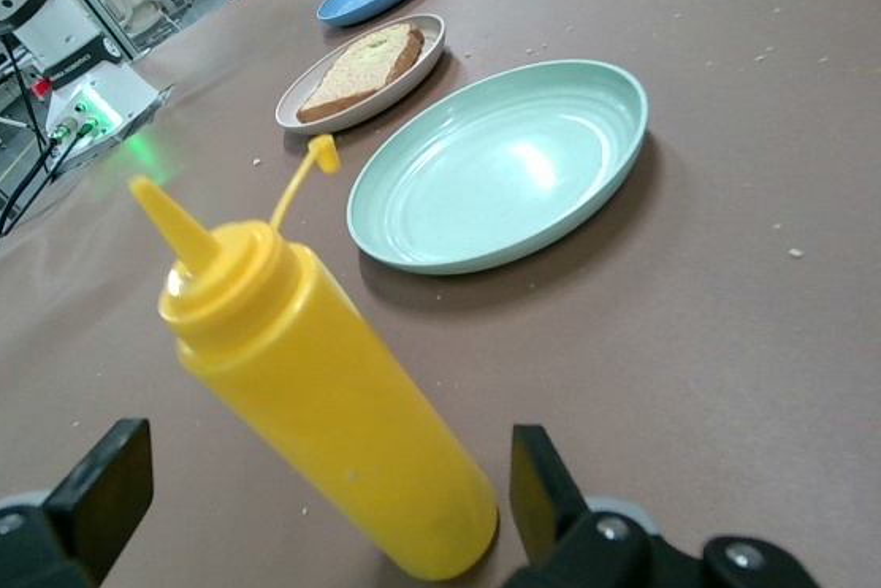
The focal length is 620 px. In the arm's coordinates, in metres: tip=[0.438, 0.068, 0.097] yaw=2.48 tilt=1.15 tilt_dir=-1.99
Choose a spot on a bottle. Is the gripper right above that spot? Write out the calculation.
Bottle: pixel (317, 406)
Spot straight below the gripper: below the picture
Offset right in the picture ~ -0.004 m
Offset up in the picture ~ 0.008 m
Picture right, in the arm's axes = (cos(yaw), sin(yaw)) = (cos(2.48), sin(2.48)) = (-0.789, 0.614)
Picture up, in the arm's axes = (-sin(yaw), cos(yaw)) = (-0.614, -0.789)
Move = offset right * picture right + offset up * picture up = -0.004 * (-0.789, 0.614) + 0.008 * (-0.614, -0.789) = (-0.002, -0.009) m
New position = tip + move = (0.438, 0.068) + (-0.002, -0.009) = (0.436, 0.059) m
Distance to move = sqrt((-0.002)**2 + (-0.009)**2) = 0.009 m
Lined up (within 0.02 m)? 0.009 < 0.02, so yes
